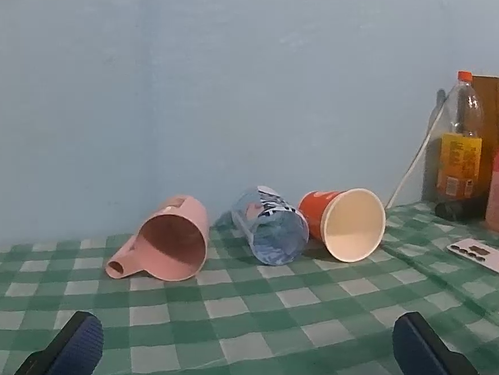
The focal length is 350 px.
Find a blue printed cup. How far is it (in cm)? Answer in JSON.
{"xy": [274, 227], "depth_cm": 39.0}
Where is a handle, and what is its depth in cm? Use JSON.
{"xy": [124, 261], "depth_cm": 35.0}
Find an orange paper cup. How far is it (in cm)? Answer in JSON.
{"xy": [345, 224], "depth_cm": 45.6}
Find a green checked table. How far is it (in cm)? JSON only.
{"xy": [192, 341], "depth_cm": 26.3}
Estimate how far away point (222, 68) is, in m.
0.46
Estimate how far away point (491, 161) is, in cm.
56.0
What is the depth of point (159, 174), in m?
0.47
